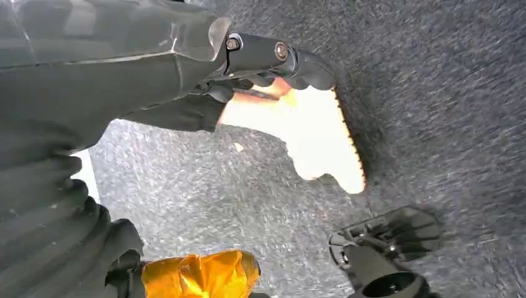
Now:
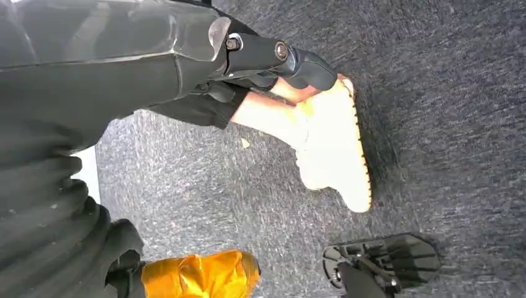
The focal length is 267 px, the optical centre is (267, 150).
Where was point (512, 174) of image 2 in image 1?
[492, 132]
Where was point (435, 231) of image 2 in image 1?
[431, 200]
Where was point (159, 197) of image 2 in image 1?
[163, 214]
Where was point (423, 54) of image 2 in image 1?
[392, 34]
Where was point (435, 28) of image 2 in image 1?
[399, 8]
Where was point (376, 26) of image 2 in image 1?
[345, 15]
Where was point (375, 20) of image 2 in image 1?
[343, 10]
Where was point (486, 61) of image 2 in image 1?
[451, 31]
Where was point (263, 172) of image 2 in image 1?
[260, 172]
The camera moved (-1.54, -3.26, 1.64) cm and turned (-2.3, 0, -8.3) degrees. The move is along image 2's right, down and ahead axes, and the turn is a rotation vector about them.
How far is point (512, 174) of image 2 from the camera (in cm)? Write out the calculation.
Match in image 1: (492, 132)
Lens distortion: small
With the camera's turn undone = (492, 132) rotated by (2.3, 0, 8.3) degrees = (493, 154)
Shift in y = 154 - 174 = -20 px
Pixels from centre = 154 - 150 = 4 px
Depth = (focal length · move down - pixels from centre · move ahead) / shift = (267 · (-3.26) - 4 · 1.64) / (-20) = (-870.42 - 6.56) / (-20) = -876.98 / (-20) = 43.8 cm
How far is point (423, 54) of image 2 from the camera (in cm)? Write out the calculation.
Match in image 1: (392, 34)
Lens distortion: small
With the camera's turn undone = (392, 34) rotated by (2.3, 0, 8.3) degrees = (411, 41)
Shift in y = 41 - 54 = -13 px
Pixels from centre = 41 - 150 = -109 px
Depth = (focal length · move down - pixels from centre · move ahead) / shift = (267 · (-3.26) - (-109) · 1.64) / (-13) = (-870.42 - (-178.76)) / (-13) = -691.66 / (-13) = 53.2 cm
